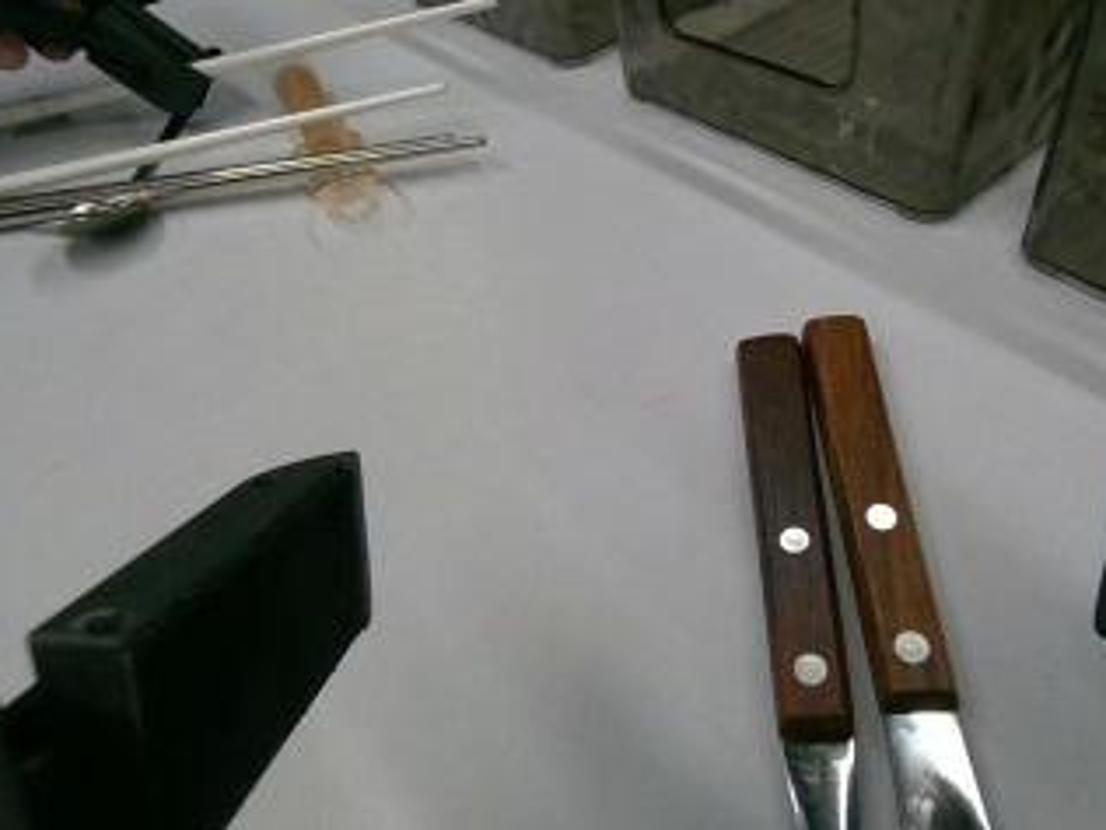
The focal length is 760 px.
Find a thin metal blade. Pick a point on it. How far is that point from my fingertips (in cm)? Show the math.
Where the fingertips would meet: at (713, 464), depth ≈ 11.2 cm
Thin metal blade: at (939, 803), depth ≈ 11.9 cm
Ahead = object depth - fingertip depth = 11.9 - 11.2 = 0.7 cm
Right of the fingertips ≈ 3.6 cm
Down from the fingertips ≈ 5.4 cm
Distance = sqrt(ahead^2 + right^2 + down^2) = sqrt(0.7^2 + 3.6^2 + 5.4^2) = 6.5 cm
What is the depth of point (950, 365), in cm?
18.6
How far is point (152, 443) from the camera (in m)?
0.21
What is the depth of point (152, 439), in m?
0.21
